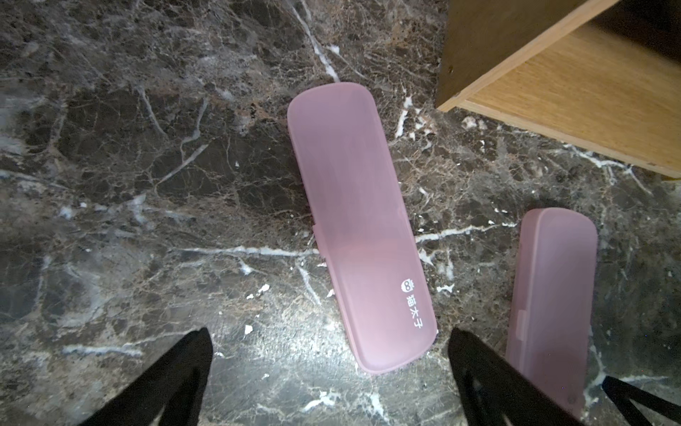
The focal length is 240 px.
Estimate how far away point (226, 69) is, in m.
0.190
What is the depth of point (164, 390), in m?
0.069
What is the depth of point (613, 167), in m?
0.269
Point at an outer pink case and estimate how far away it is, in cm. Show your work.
Pixel: (363, 229)
Endpoints: (321, 86), (401, 365)
Span in pixels = sqrt((401 - 321)^2 + (365 - 86)^2) = 290 px
Physical span: about 21.7 cm
Distance = focal length * physical span / span in pixels = 240 * 21.7 / 290 = 18.0 cm
